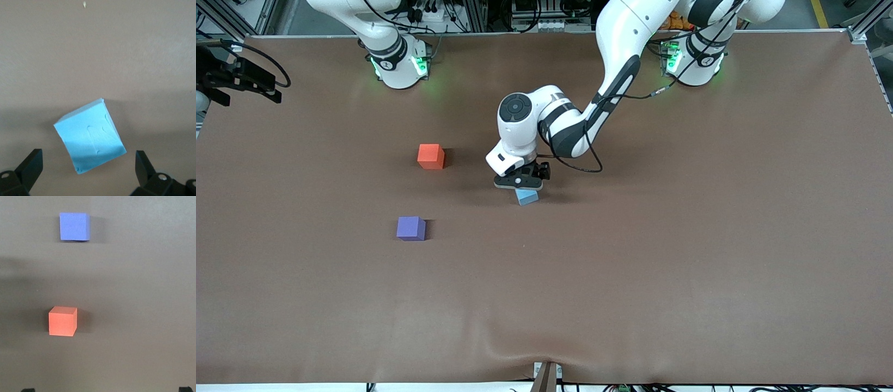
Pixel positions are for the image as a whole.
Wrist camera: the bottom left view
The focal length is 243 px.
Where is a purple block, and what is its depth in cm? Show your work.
Position in the image: (74, 226)
Edges: (59, 226), (89, 226)
Size in pixels = 89 - 59 = 30 px
Real size: about 6.8 cm
Depth = focal length * real size / size in pixels = 243 * 6.8 / 30 = 55.1 cm
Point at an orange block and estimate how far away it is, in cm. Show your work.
Position in the image: (63, 321)
Edges: (62, 335), (63, 306)
Size in pixels = sqrt((63 - 62)^2 + (335 - 306)^2) = 29 px
Real size: about 8.0 cm
Depth = focal length * real size / size in pixels = 243 * 8.0 / 29 = 67.0 cm
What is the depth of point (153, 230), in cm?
60.7
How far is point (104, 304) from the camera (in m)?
0.663
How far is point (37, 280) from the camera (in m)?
0.648
